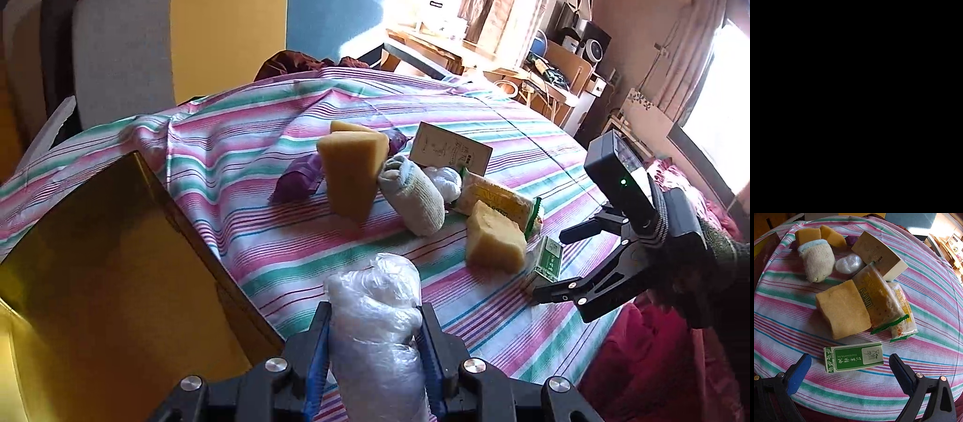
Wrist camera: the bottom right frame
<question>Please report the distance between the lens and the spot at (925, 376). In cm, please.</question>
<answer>Roughly 14 cm</answer>
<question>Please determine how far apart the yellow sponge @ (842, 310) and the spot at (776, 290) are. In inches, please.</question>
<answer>Roughly 6 in</answer>
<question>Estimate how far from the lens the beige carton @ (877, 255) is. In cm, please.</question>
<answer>Roughly 14 cm</answer>
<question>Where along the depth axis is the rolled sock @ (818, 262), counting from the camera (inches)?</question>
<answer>Roughly 5 in</answer>
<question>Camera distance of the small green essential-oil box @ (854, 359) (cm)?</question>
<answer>Roughly 11 cm</answer>
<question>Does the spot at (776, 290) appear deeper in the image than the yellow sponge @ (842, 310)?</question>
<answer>Yep</answer>
